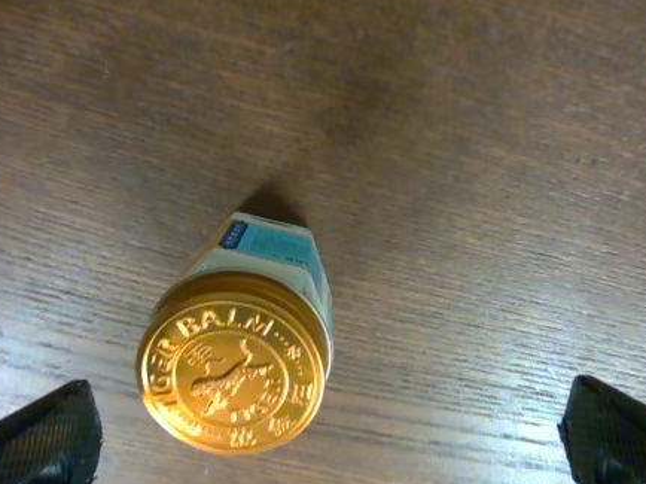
Current distance from fingertips to the gold-lidded jar @ [234, 358]? Report lengths in millimeters. A rough figure will do.
Answer: 21 millimetres
